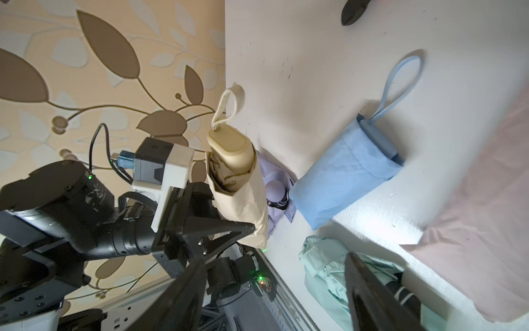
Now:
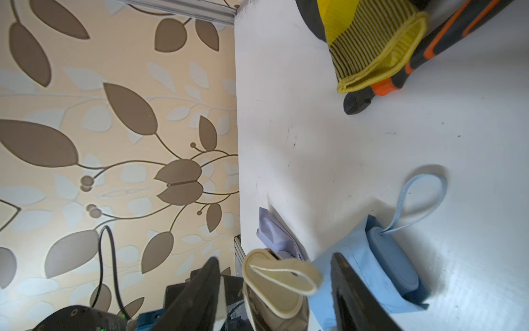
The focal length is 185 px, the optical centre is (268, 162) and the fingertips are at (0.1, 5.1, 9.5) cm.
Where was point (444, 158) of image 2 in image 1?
[425, 42]
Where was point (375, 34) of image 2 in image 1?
out of view
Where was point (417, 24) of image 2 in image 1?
out of view
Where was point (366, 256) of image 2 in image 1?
[356, 138]
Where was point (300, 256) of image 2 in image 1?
[291, 181]
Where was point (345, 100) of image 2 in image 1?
[343, 11]
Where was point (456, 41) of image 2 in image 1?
out of view
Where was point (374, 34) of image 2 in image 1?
out of view
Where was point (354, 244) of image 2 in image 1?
[346, 134]
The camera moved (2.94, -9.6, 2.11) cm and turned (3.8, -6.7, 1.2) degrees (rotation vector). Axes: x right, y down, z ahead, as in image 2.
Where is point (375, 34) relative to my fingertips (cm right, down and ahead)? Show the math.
Same point in image 1: out of view, so can't triangulate
Depth ~ 14.6 cm
Right of the camera ~ 8.4 cm
Down from the camera ~ -9.4 cm
Offset = (right, down, depth) - fingertips = (8.4, -9.4, 14.6) - (0.1, 5.1, 9.5) = (8.3, -14.5, 5.1) cm
Would the fingertips close on that exact spot? no
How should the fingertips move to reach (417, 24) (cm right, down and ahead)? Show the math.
Same point in image 1: out of view, so can't triangulate
Depth ~ 12.6 cm
Right of the camera ~ 10.2 cm
Down from the camera ~ -8.7 cm
Offset = (right, down, depth) - fingertips = (10.2, -8.7, 12.6) - (0.1, 5.1, 9.5) = (10.1, -13.8, 3.1) cm
Would the fingertips close on that exact spot? no
